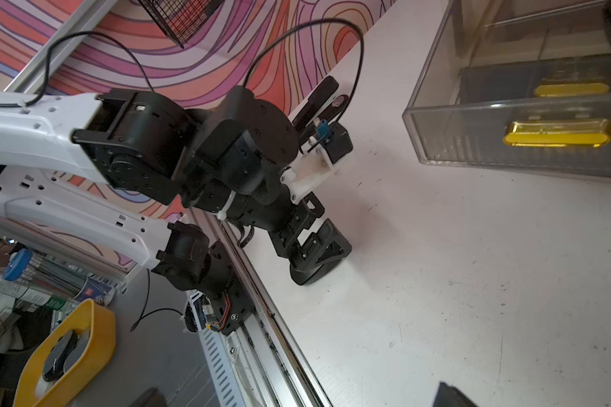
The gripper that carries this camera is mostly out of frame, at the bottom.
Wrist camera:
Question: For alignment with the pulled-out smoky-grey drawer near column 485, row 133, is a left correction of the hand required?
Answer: no

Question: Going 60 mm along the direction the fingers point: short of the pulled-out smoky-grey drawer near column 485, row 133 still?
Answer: yes

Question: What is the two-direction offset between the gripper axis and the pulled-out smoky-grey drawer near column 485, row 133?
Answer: right: 130 mm / up: 58 mm

